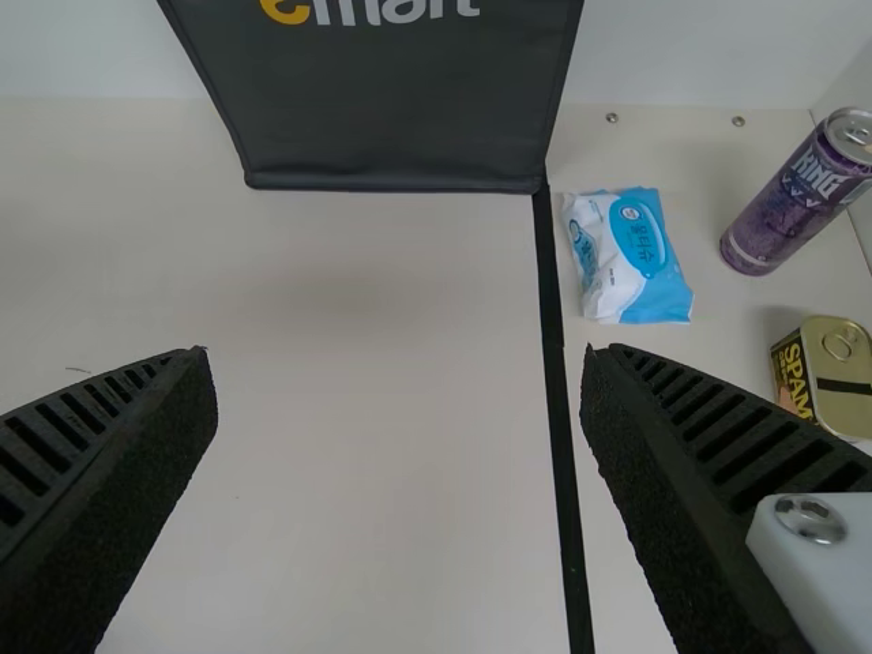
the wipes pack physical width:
8.3 cm.
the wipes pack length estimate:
12.0 cm.
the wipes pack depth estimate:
44.3 cm.
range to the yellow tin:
41.6 cm.
